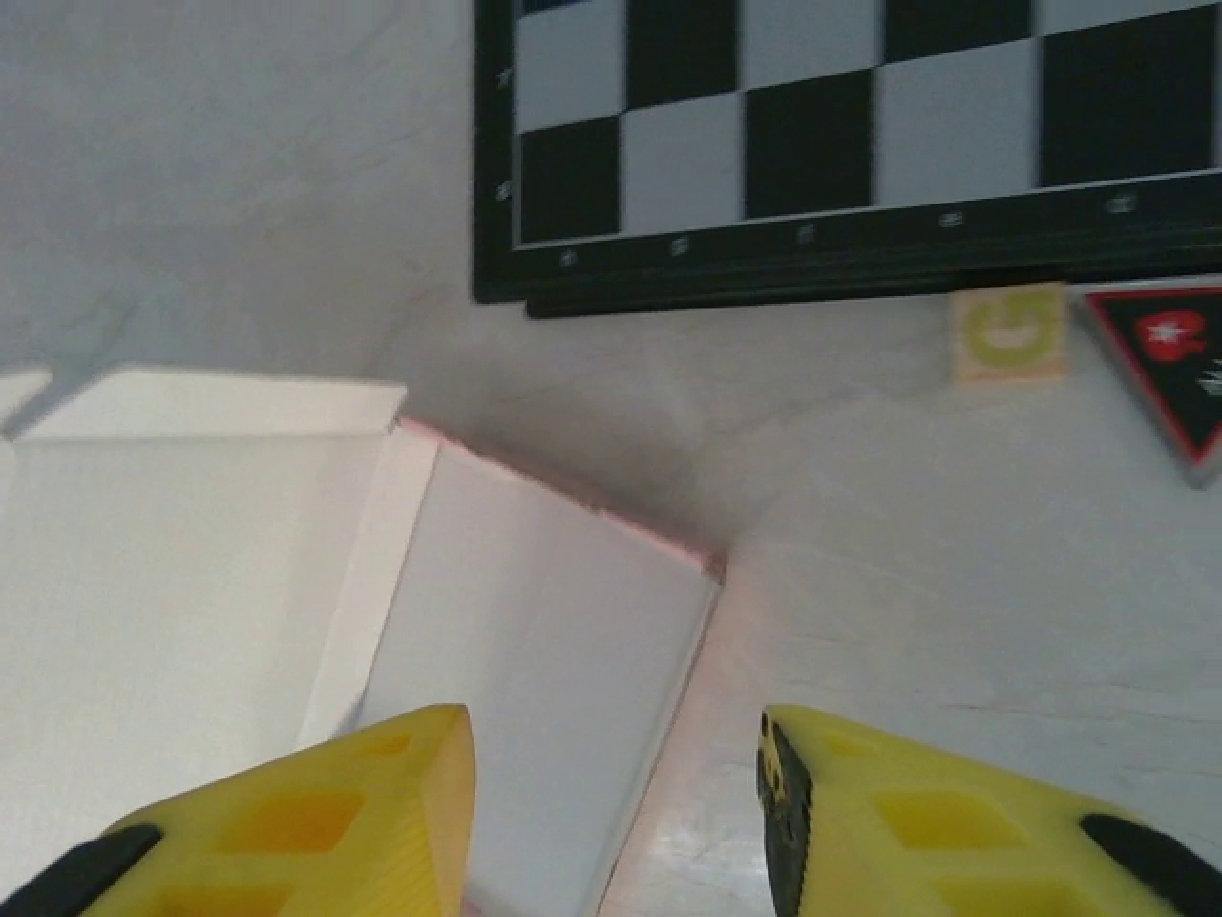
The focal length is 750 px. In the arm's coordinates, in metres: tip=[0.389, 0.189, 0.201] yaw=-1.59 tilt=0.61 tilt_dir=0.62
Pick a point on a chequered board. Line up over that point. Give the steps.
Chequered board: at (673, 115)
Going straight down, the gripper lands at: (817, 569)
Offset right in the image ≈ -0.037 m
Offset up in the image ≈ 0.149 m
Image right, in the arm's axes = (cos(yaw), sin(yaw)) = (cos(-1.59), sin(-1.59)) = (-0.019, -1.000)
Image up, in the arm's axes = (-sin(yaw), cos(yaw)) = (1.000, -0.019)
Move = offset right * image right + offset up * image up = -0.037 * (-0.019, -1.000) + 0.149 * (1.000, -0.019) = (0.150, 0.034) m
Target = tip + move = (0.389, 0.189) + (0.150, 0.034) = (0.539, 0.223) m
Distance to move = sqrt(0.150^2 + 0.034^2) = 0.154 m
Lined up already (within 0.02 m)? 0.154 >= 0.02, so no
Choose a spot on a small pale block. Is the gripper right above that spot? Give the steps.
Small pale block: at (1012, 329)
Going straight down, the gripper lands at: (817, 569)
Offset right in the image ≈ 0.061 m
Offset up in the image ≈ 0.077 m
Image right, in the arm's axes = (cos(yaw), sin(yaw)) = (cos(-1.59), sin(-1.59)) = (-0.019, -1.000)
Image up, in the arm's axes = (-sin(yaw), cos(yaw)) = (1.000, -0.019)
Move = offset right * image right + offset up * image up = 0.061 * (-0.019, -1.000) + 0.077 * (1.000, -0.019) = (0.076, -0.062) m
Target = tip + move = (0.389, 0.189) + (0.076, -0.062) = (0.465, 0.127) m
Distance to move = sqrt(0.076^2 + (-0.062)^2) = 0.098 m
Lined up (within 0.02 m)? 0.098 >= 0.02, so no
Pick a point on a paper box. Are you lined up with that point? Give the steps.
Paper box: at (252, 568)
Going straight down, the gripper lands at: (817, 569)
Offset right in the image ≈ -0.178 m
Offset up in the image ≈ 0.004 m
Image right, in the arm's axes = (cos(yaw), sin(yaw)) = (cos(-1.59), sin(-1.59)) = (-0.019, -1.000)
Image up, in the arm's axes = (-sin(yaw), cos(yaw)) = (1.000, -0.019)
Move = offset right * image right + offset up * image up = -0.178 * (-0.019, -1.000) + 0.004 * (1.000, -0.019) = (0.007, 0.178) m
Target = tip + move = (0.389, 0.189) + (0.007, 0.178) = (0.396, 0.367) m
Distance to move = sqrt(0.007^2 + 0.178^2) = 0.178 m
Lined up (within 0.02 m)? 0.178 >= 0.02, so no
